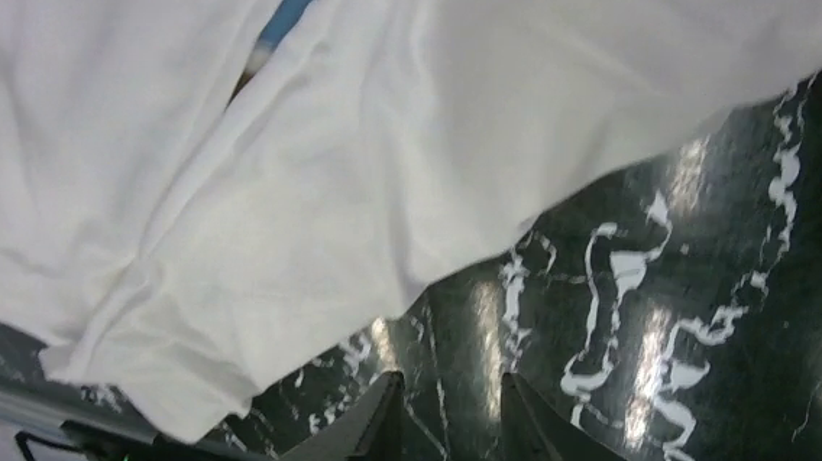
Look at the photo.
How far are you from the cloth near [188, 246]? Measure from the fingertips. 201 mm
